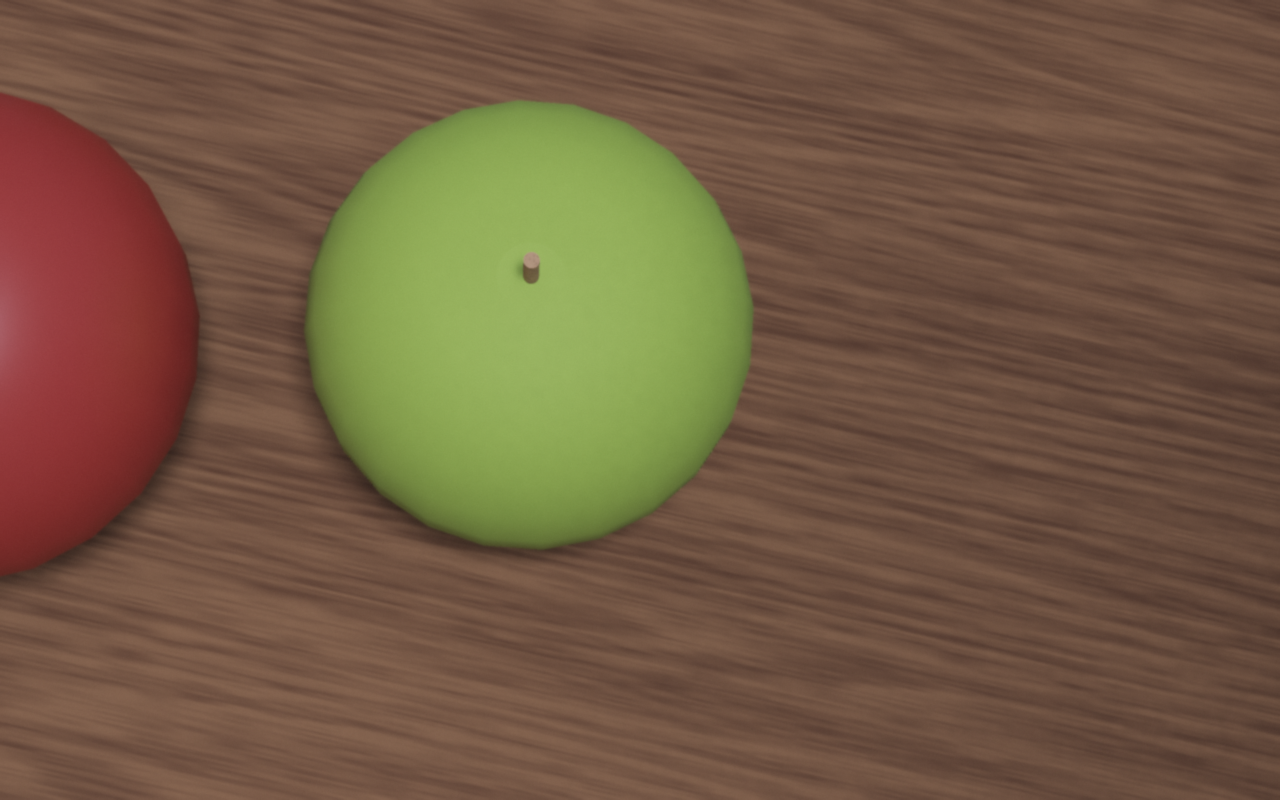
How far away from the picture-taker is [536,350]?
38.0 cm

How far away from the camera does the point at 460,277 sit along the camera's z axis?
38.1 centimetres

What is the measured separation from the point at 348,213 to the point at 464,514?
2.05 inches

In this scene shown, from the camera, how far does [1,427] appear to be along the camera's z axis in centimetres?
37.3

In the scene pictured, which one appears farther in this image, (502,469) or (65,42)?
(65,42)

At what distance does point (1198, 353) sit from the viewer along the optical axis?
455 mm

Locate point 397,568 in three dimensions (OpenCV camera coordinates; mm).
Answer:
(-43, 30, 440)

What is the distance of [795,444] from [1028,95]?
0.080m

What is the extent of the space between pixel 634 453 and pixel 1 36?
154 millimetres

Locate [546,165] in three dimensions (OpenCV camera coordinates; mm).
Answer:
(-15, -37, 388)

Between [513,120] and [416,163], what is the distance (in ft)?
0.056

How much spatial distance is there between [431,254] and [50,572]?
0.105 meters

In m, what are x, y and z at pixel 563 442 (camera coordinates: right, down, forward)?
(-0.012, 0.007, 0.384)

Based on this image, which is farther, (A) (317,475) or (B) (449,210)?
(A) (317,475)

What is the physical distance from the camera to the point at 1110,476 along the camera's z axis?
45.0cm

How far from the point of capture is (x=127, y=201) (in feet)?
1.291

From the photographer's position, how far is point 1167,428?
452 mm

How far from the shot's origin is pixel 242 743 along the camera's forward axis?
17.05 inches

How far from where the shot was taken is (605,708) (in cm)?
43.7

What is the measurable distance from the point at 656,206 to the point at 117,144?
0.117 m

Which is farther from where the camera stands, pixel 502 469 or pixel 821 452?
pixel 821 452
